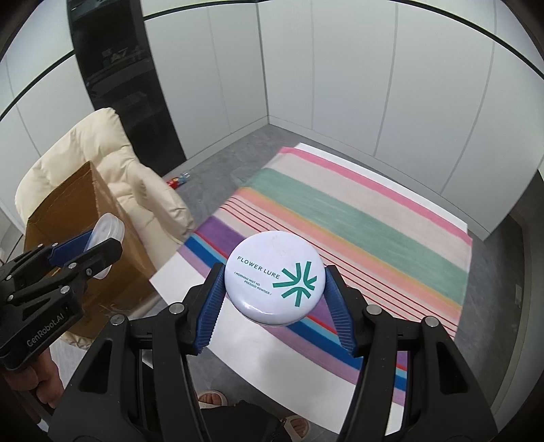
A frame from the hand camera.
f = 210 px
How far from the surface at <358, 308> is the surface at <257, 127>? The distance separating the surface at <257, 127> and the surface at <358, 308> is roughly 172.5 centimeters.
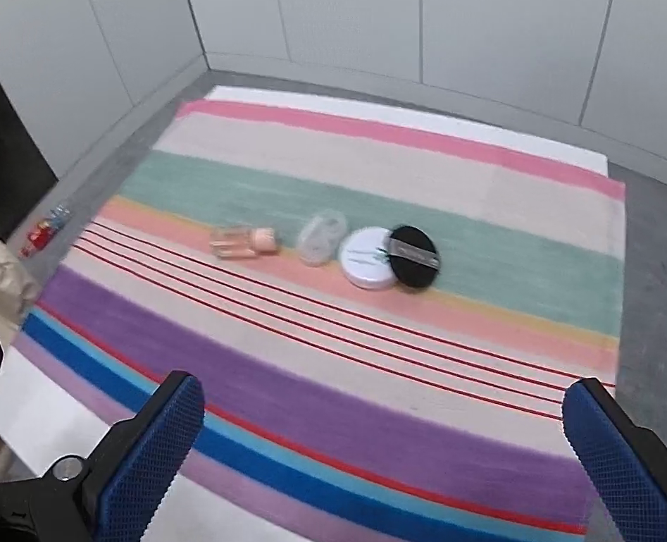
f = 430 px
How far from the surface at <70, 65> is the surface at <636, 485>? The distance separating the surface at <636, 485> and the surface at <70, 65> is roughly 154.7 centimeters.
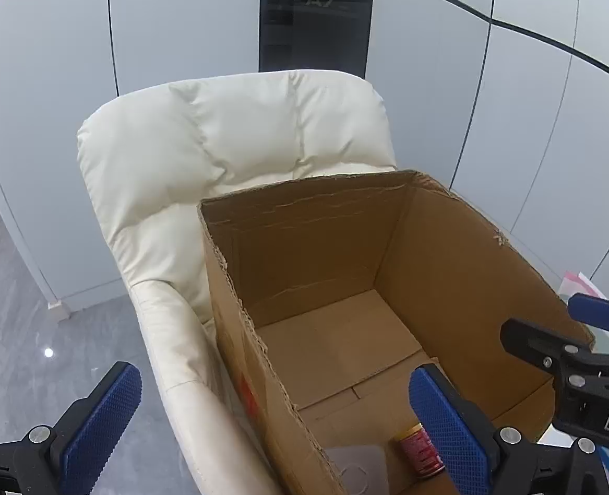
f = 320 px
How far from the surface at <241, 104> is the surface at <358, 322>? The distance separating the surface at <358, 322> and the surface at <241, 104> is roughly 37.3 centimeters.
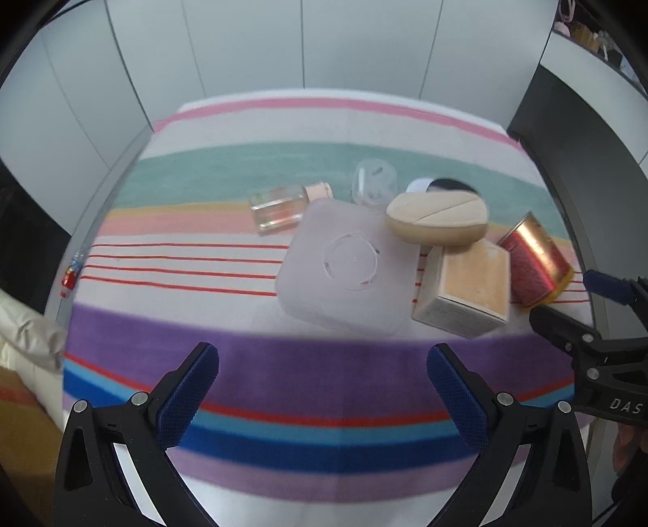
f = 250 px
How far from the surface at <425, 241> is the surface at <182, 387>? The distance separating the surface at <182, 387> and the surface at <425, 241> is roughly 12.5 centimeters.
